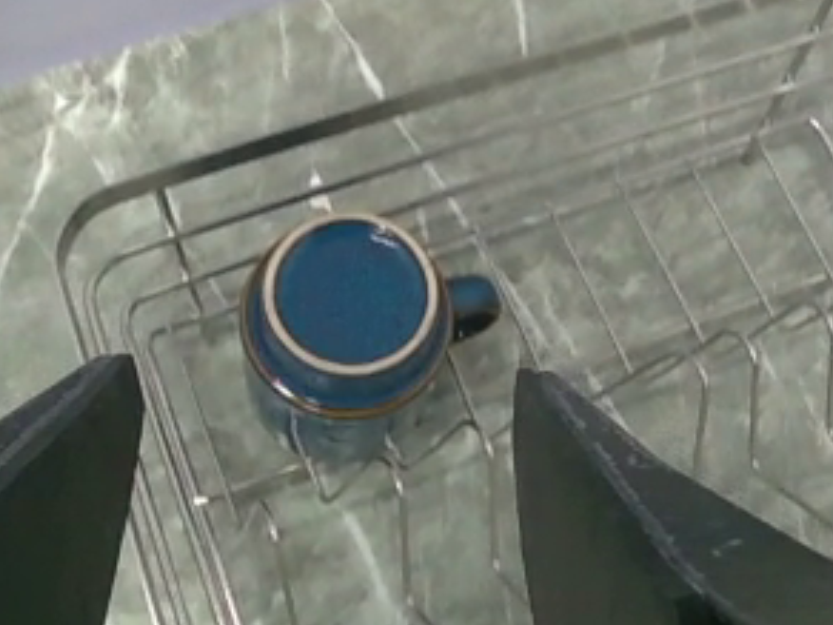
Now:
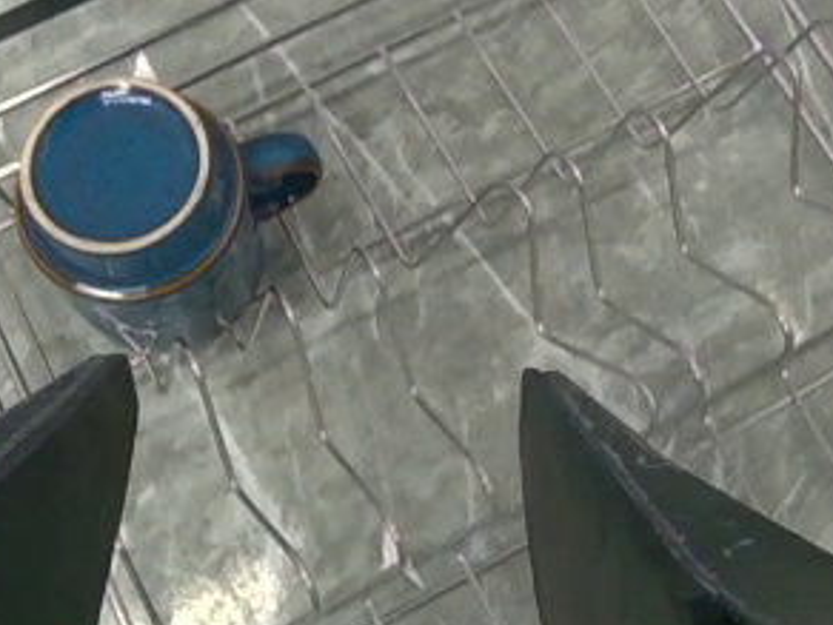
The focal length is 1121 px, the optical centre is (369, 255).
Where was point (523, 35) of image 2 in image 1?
[667, 206]
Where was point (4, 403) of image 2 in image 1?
[157, 487]
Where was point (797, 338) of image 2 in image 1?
out of view
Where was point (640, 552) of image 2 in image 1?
on the gripper
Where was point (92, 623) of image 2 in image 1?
on the gripper
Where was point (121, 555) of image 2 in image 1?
out of view
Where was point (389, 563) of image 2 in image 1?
out of view
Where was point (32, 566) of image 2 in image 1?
on the gripper
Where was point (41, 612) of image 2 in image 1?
on the gripper
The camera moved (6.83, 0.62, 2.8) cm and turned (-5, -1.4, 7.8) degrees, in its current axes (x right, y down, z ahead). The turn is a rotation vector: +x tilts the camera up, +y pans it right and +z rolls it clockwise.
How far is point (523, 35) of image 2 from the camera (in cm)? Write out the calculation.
In image 1: (667, 206)
Lens distortion: small
Corrected for the turn = (667, 206) rotated by (5, 1.4, -7.8) degrees = (683, 64)
Disparity in x = 683 − 523 = 160 px
Pixels from centre = 683 − 369 = 314 px
Depth = (focal length × move right − pixels from centre × move ahead) ÷ disparity = (1121 × 6.83 − 314 × 2.8) ÷ 160 = (7656.43 − 879.2) ÷ 160 = 6777.23 ÷ 160 = 42.4 cm
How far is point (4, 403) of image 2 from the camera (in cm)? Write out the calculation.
In image 1: (157, 487)
Lens distortion: small
Corrected for the turn = (157, 487) rotated by (5, 1.4, -7.8) degrees = (214, 410)
Disparity in x = 214 − 4 = 210 px
Pixels from centre = 214 − 369 = -155 px
Depth = (focal length × move right − pixels from centre × move ahead) ÷ disparity = (1121 × 6.83 − (-155) × 2.8) ÷ 210 = (7656.43 − (-434)) ÷ 210 = 8090.43 ÷ 210 = 38.5 cm
